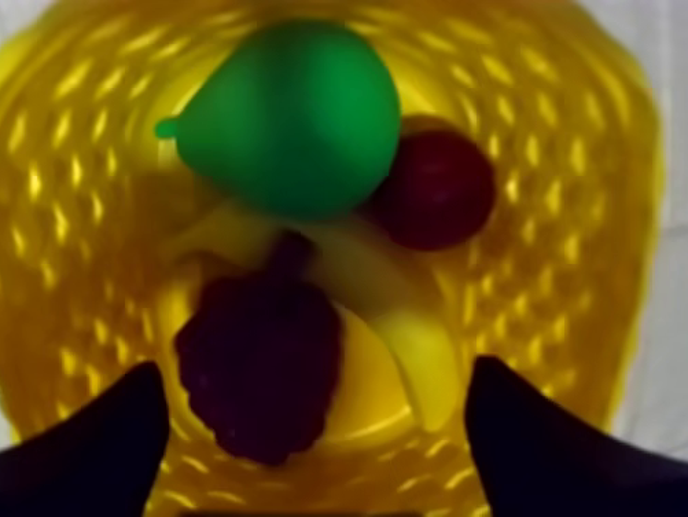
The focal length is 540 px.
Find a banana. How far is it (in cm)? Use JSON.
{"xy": [411, 330], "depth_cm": 21.0}
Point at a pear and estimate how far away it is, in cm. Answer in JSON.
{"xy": [294, 117], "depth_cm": 15.2}
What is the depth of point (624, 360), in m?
0.142
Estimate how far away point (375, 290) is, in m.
0.204
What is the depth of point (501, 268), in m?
0.203
